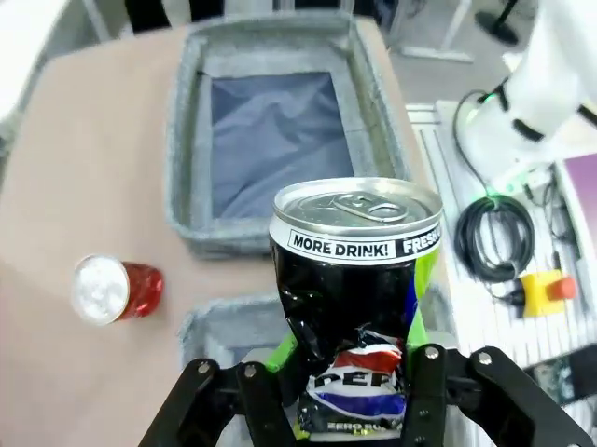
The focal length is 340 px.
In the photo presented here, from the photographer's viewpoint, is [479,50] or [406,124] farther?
[479,50]

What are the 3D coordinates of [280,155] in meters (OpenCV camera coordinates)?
(-0.021, -0.083, 0.381)

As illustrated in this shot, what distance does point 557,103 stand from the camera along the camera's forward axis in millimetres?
345

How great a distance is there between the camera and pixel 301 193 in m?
0.116

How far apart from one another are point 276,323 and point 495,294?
39.9 cm

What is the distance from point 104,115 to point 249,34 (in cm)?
22.7

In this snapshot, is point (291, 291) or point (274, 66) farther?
point (274, 66)

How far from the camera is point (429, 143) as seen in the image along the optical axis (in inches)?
22.39

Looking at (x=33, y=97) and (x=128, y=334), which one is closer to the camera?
(x=128, y=334)

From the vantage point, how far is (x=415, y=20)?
1652 mm

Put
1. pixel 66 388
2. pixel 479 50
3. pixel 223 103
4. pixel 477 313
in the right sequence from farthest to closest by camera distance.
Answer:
1. pixel 479 50
2. pixel 477 313
3. pixel 223 103
4. pixel 66 388

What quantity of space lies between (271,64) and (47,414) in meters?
0.528

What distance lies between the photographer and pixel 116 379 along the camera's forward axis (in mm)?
295

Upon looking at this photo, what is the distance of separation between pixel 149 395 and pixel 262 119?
1.107ft

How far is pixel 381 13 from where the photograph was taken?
1.505m

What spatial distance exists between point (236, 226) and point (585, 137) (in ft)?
2.504

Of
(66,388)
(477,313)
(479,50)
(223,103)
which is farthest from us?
(479,50)

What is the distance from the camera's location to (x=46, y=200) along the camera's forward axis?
355mm

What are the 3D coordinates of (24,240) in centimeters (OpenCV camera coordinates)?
(-35.3, 1.6, 33.5)

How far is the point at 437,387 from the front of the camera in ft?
0.268

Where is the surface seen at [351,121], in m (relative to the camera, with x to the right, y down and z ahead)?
(0.065, -0.131, 0.398)

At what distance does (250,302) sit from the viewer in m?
0.242
